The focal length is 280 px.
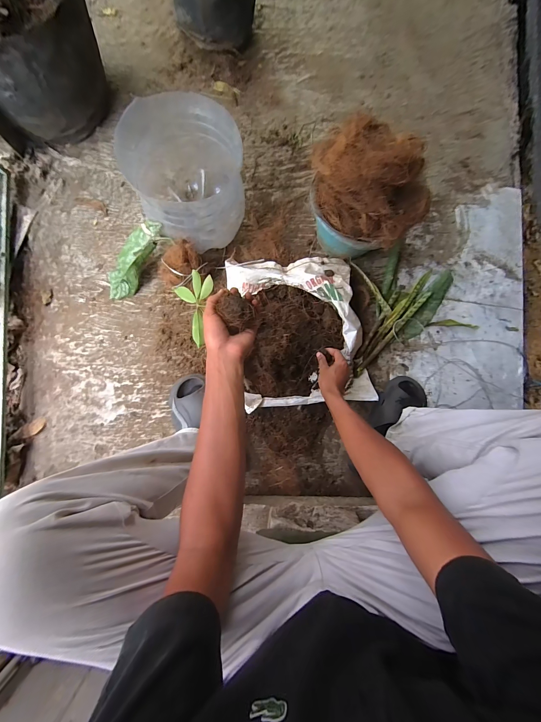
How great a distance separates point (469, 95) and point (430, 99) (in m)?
0.126

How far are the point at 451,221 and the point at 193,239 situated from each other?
767 mm

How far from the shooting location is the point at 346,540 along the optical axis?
45.0cm

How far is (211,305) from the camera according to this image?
1.476ft

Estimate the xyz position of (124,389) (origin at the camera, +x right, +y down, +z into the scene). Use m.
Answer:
(-0.378, 0.074, 0.735)

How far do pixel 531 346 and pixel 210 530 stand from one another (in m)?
2.046

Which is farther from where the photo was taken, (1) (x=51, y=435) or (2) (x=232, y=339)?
(1) (x=51, y=435)

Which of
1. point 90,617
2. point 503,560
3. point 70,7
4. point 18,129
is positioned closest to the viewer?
point 90,617

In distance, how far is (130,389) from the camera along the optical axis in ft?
2.414

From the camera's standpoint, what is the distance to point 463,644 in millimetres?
245

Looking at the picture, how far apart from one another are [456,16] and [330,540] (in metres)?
1.631

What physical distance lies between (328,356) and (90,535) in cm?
55.2

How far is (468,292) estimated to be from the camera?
81.6cm

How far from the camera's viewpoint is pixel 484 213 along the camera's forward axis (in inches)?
34.35

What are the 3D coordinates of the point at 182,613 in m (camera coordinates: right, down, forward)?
(-0.082, 0.236, 0.262)

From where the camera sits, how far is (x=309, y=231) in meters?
0.816

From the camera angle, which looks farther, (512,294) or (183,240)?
(512,294)

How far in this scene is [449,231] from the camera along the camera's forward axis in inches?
33.41

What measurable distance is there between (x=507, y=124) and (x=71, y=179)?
4.579ft

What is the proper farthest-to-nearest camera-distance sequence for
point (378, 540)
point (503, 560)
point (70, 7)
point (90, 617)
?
point (70, 7)
point (378, 540)
point (503, 560)
point (90, 617)

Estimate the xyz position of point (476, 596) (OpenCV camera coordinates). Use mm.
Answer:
(185, 211, 249)

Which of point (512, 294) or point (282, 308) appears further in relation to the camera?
point (512, 294)

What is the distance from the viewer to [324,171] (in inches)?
22.38
